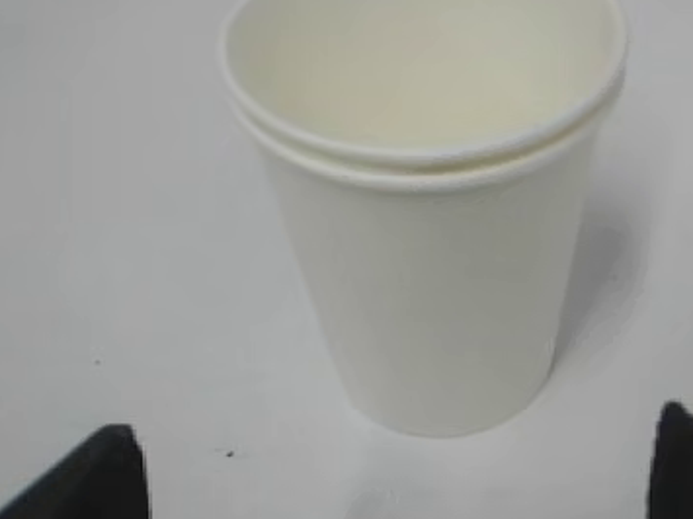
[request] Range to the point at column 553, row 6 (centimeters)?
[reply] It's about 18.3 centimetres away.
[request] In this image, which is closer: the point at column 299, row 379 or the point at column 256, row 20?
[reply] Pretty sure it's the point at column 256, row 20.
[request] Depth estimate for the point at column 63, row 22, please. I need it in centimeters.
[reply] About 37.5 centimetres.
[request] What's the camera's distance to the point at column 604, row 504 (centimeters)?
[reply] I'd estimate 19.9 centimetres.
